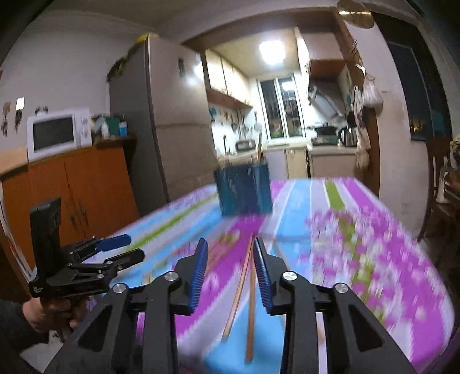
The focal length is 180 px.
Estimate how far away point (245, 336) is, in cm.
14.4
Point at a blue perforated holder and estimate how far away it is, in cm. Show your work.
Pixel: (243, 186)
Endpoints: (218, 193), (270, 186)
Span in pixels = √((270 - 218)² + (193 - 186)²) = 52 px
Physical span ≈ 13.8 cm
Depth = focal length × physical span / span in pixels = 180 × 13.8 / 52 = 47.8 cm
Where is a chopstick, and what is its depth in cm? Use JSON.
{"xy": [232, 314], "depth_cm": 17.8}
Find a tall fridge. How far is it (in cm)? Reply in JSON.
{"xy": [158, 90], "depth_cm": 85.1}
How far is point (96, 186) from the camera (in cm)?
77.5
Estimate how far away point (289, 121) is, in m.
3.203
